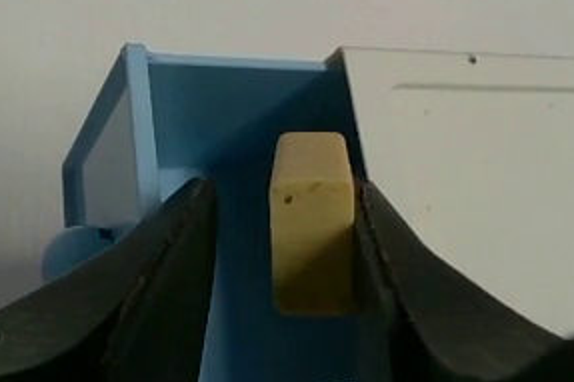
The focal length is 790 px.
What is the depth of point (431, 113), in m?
0.18
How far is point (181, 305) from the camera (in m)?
0.12
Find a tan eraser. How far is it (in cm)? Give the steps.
Location: (309, 195)
Edge pixels: (271, 224), (351, 224)
Apparent span = 351 - 271 = 80 px
Real span ≈ 1.3 cm
Depth = focal length * real span / apparent span = 790 * 1.3 / 80 = 12.8 cm
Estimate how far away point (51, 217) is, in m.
0.29
